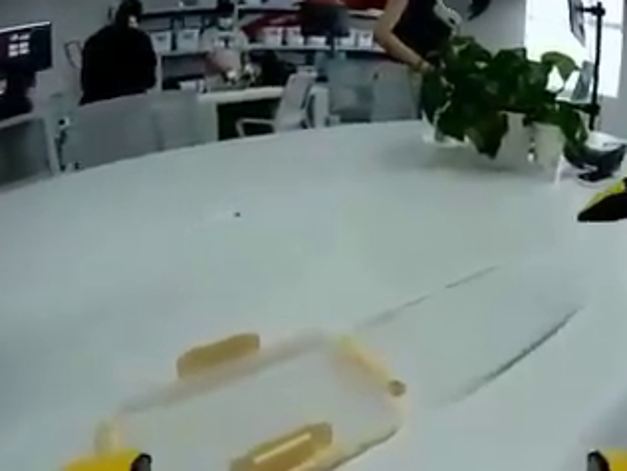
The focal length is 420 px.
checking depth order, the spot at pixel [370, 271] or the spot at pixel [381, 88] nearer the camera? the spot at pixel [370, 271]
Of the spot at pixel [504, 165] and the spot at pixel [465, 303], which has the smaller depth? the spot at pixel [465, 303]
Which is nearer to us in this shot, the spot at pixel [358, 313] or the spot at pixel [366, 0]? the spot at pixel [358, 313]
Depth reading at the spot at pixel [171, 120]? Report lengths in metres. 1.367 m
